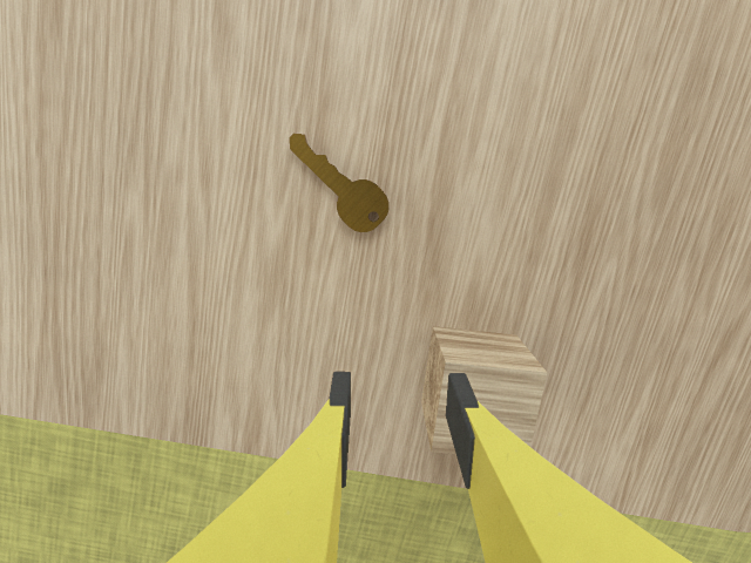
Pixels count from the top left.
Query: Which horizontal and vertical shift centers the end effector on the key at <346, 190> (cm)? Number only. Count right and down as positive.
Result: [-1.7, -5.3]
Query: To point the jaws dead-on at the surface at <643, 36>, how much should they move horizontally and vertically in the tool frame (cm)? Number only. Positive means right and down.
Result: [+8.7, -10.5]
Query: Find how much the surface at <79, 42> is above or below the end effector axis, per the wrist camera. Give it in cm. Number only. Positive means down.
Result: -10.3
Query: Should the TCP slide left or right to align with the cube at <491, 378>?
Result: right
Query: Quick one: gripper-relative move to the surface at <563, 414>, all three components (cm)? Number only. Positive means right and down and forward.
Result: [+7.4, +4.1, +5.3]
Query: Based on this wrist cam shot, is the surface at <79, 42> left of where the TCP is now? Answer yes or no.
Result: Yes.
